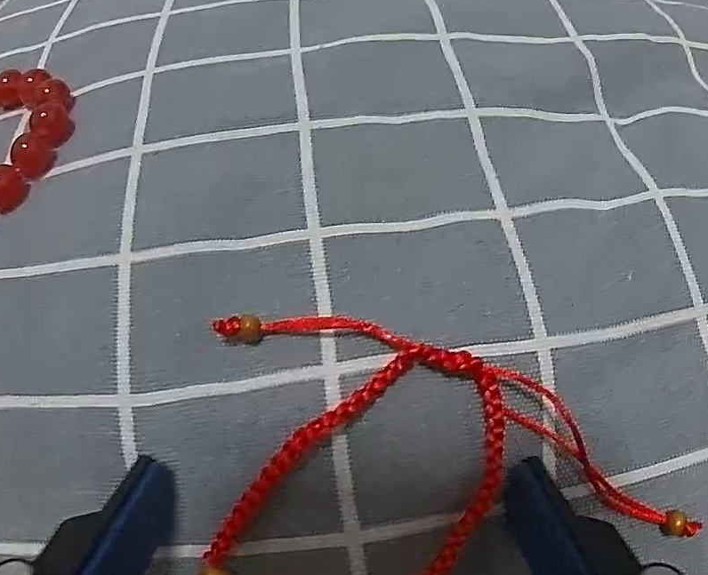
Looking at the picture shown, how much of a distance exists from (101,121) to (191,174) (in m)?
0.044

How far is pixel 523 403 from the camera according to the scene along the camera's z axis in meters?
0.117

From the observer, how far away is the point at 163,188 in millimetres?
144

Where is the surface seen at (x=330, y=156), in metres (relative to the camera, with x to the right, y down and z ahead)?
(-0.006, -0.036, 0.149)

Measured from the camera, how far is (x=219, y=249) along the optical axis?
0.443 feet

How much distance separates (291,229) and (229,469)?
0.200ft

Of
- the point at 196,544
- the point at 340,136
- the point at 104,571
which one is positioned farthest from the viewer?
the point at 340,136

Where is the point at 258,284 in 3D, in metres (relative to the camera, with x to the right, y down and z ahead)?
(-0.023, -0.001, 0.131)

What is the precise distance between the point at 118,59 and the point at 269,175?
0.085 meters

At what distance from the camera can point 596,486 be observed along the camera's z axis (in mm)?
108

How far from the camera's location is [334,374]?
0.120 meters

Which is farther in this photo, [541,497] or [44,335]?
[44,335]

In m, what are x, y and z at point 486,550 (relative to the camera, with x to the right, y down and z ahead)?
(0.028, 0.054, 0.103)

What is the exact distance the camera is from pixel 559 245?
0.136 metres

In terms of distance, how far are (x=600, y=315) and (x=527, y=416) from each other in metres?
0.033

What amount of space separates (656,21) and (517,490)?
0.196 m

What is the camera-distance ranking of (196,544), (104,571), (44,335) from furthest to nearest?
(44,335) → (196,544) → (104,571)

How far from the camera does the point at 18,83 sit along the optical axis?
16.3cm

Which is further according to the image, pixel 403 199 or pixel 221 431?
pixel 403 199

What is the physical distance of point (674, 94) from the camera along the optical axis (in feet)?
0.536

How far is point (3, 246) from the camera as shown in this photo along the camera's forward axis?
136mm

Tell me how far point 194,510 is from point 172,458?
0.50 inches
